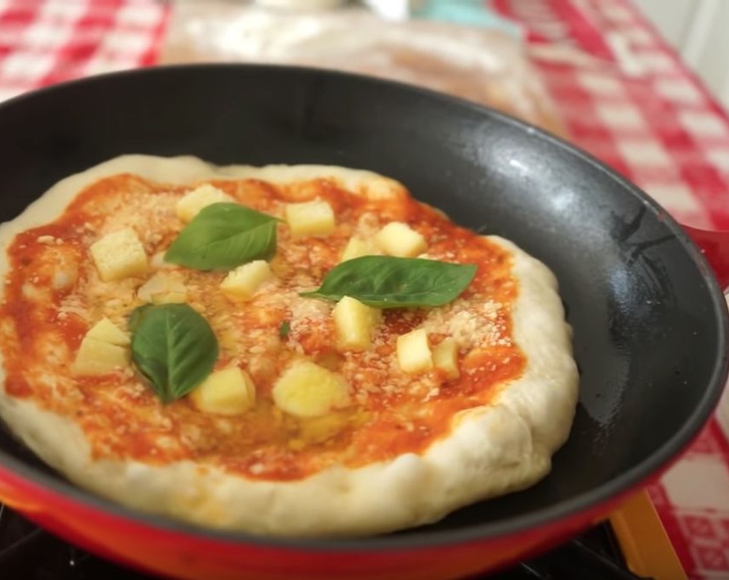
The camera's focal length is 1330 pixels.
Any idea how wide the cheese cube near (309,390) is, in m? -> The breadth of the cheese cube near (309,390) is about 0.025 m.
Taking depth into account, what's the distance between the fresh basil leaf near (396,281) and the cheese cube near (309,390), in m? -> The cheese cube near (309,390) lies at a distance from the fresh basil leaf near (396,281) of about 0.062 m.
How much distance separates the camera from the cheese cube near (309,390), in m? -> From the viewpoint of this photo, the cheese cube near (309,390) is 0.445 m away.
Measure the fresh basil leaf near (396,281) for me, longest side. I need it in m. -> The longest side of the fresh basil leaf near (396,281) is approximately 0.063 m.
